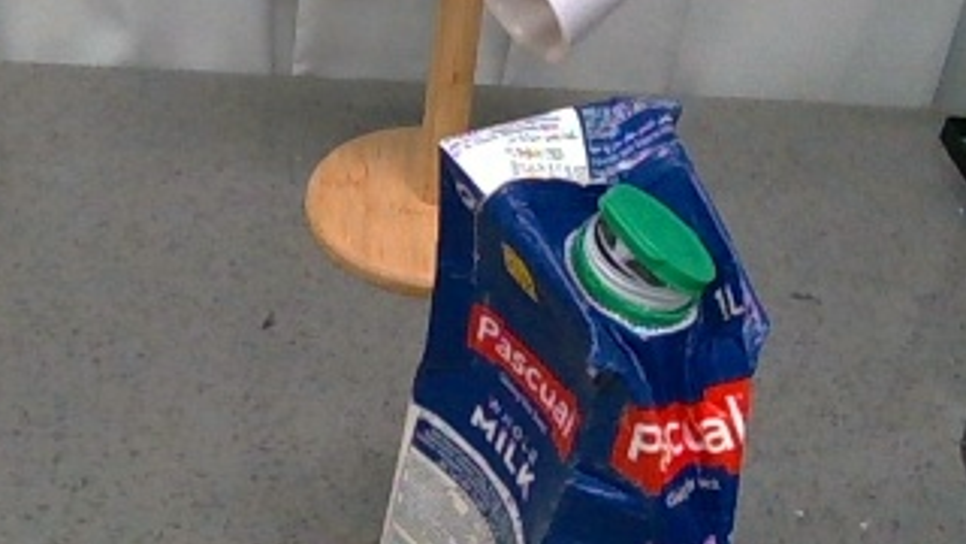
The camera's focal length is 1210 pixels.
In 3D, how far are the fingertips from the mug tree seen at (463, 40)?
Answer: roughly 440 millimeters
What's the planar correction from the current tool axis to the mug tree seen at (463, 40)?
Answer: right by 44 millimeters, down by 146 millimeters
